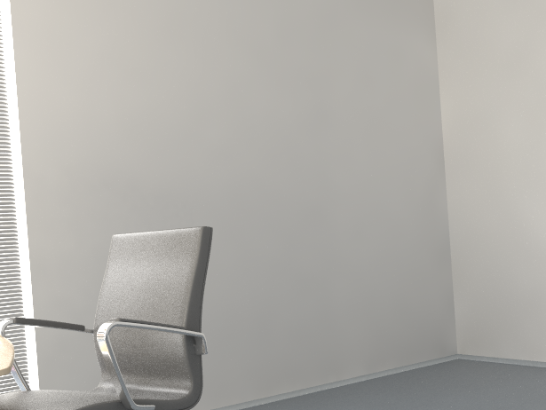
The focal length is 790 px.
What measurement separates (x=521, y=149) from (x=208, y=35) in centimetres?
222

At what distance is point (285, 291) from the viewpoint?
16.1 feet

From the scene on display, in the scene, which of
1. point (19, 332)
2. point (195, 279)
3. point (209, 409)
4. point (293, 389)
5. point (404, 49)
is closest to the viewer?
point (195, 279)

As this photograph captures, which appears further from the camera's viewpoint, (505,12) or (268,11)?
(505,12)

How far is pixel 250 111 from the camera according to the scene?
15.9ft

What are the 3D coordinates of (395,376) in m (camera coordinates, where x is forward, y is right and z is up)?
(5.22, 0.83, -1.16)

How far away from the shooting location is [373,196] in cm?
539

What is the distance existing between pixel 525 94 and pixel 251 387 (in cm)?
264

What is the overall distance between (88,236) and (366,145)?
2.07 metres

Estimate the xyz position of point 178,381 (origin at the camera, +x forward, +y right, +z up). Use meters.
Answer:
(2.62, -0.31, -0.59)

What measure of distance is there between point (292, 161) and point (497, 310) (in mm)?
1840

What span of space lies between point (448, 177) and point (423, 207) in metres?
0.34

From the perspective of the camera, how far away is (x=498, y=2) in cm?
539

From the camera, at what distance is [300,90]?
16.7 feet

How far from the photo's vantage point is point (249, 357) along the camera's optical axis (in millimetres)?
4703

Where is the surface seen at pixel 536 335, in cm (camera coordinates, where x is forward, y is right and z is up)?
(519, 179, -89)

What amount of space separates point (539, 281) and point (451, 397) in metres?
1.20

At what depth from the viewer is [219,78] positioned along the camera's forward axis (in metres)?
4.74

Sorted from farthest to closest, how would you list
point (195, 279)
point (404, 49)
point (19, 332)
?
point (404, 49) → point (19, 332) → point (195, 279)

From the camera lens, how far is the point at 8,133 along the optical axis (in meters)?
4.08

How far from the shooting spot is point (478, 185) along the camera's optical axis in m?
5.58

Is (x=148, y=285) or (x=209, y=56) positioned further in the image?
(x=209, y=56)

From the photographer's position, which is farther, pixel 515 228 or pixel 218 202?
pixel 515 228
